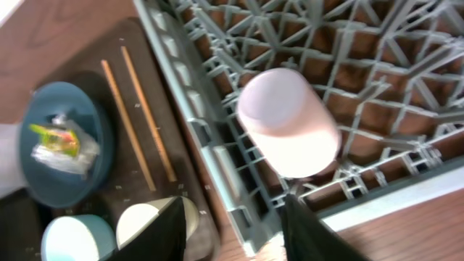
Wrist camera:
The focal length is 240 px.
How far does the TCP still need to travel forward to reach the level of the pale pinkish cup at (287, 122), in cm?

8.6 cm.

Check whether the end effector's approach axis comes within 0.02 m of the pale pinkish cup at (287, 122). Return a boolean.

False

